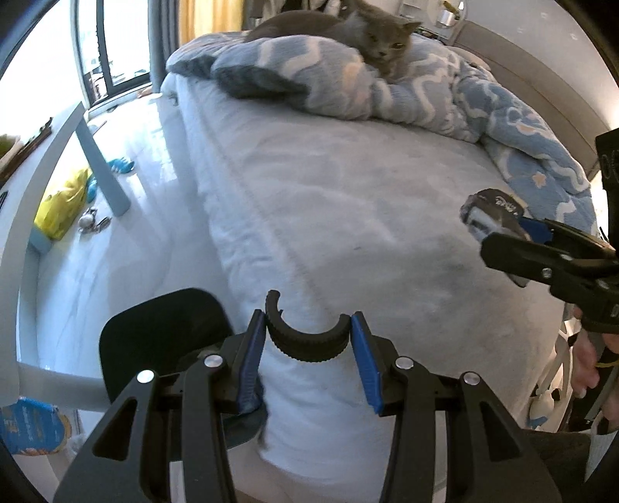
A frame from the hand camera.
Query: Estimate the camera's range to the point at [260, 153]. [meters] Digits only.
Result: 0.220
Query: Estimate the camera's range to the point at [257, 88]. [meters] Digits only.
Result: 0.247
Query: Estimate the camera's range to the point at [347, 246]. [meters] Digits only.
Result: 0.165
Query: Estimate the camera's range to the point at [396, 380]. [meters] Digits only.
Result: 0.072
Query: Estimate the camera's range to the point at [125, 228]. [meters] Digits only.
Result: 0.640
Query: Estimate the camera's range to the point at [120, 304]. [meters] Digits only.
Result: 0.517
